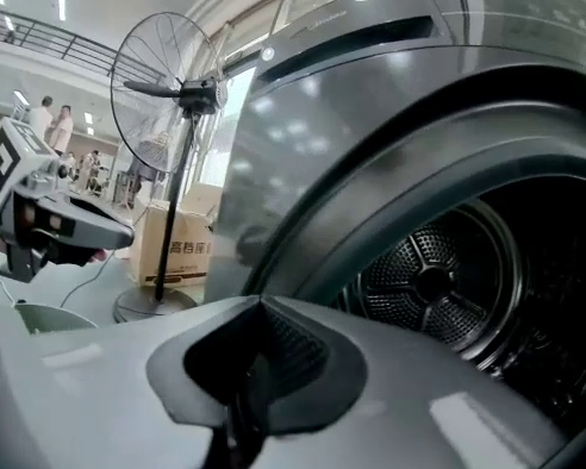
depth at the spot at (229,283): 0.170 m.
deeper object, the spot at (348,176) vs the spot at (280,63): The spot at (280,63).
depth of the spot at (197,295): 0.967 m.
